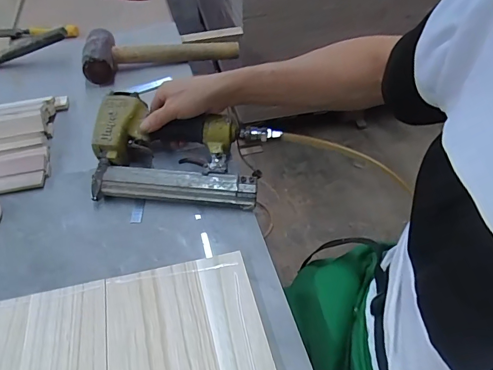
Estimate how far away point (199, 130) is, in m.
0.455
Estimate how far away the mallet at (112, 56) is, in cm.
68.3
